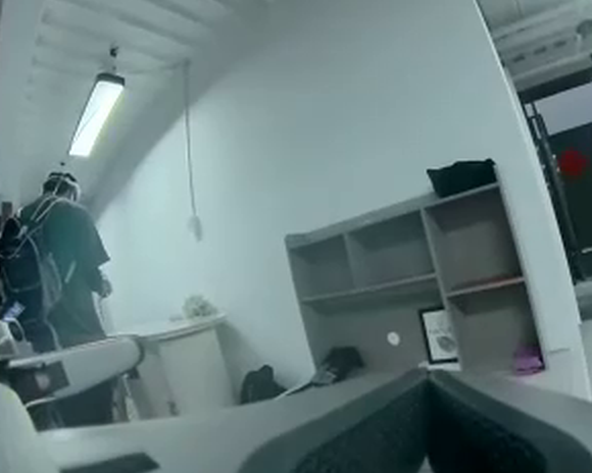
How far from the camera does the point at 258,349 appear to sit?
1731mm

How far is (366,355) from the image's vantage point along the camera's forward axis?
1.198 m

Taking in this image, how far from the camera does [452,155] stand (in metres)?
0.886

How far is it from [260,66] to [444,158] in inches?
47.08

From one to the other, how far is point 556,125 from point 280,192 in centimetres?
374.0

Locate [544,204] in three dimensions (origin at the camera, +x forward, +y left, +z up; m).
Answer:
(0.681, -0.705, 0.087)

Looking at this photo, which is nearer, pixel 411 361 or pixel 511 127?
pixel 511 127

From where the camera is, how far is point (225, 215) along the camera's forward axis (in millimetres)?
1858

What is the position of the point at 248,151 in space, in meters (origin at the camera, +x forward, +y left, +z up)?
(1.684, 0.267, 0.441)

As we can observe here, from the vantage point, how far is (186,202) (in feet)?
7.264

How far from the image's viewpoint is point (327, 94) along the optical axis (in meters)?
1.264

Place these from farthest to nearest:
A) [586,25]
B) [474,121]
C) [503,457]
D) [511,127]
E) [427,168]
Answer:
[586,25], [427,168], [474,121], [511,127], [503,457]

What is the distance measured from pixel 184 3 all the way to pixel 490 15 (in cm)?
220.3

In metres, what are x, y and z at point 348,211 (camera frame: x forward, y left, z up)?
(1.213, -0.200, 0.101)

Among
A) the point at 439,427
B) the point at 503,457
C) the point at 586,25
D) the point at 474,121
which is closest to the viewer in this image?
the point at 503,457

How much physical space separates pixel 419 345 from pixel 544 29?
2.627 metres

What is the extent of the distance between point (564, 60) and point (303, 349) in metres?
3.416

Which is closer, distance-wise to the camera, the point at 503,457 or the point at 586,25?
the point at 503,457

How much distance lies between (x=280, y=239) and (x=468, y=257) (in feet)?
2.935

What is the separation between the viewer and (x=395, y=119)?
1034 mm

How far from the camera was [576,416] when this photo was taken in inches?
1.87

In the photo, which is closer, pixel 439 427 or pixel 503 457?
pixel 503 457

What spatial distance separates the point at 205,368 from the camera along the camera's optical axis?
1476 mm
